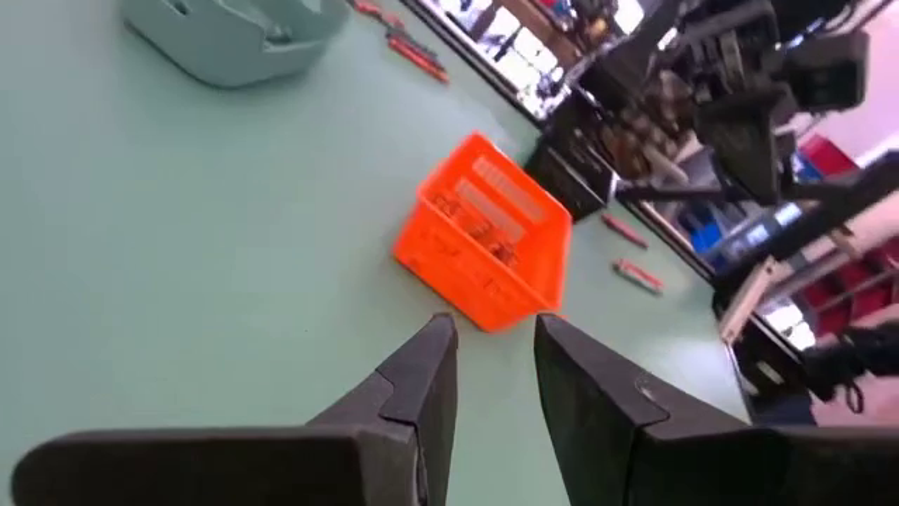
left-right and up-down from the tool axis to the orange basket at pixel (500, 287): right by 0.8 in, then down by 2.8 in
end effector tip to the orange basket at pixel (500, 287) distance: 8.1 in
